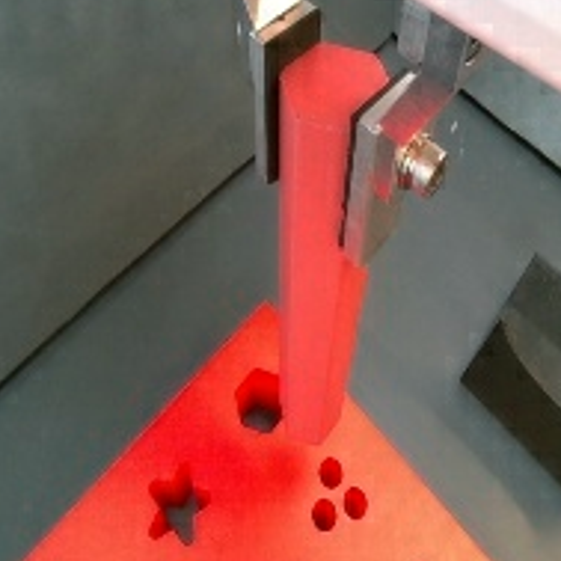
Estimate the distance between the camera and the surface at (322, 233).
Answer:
14.6 centimeters
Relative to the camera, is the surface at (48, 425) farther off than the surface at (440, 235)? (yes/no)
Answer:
no
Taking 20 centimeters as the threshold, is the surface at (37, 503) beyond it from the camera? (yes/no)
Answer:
yes
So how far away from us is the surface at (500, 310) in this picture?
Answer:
40.8 centimeters
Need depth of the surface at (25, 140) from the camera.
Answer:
34.3 centimeters
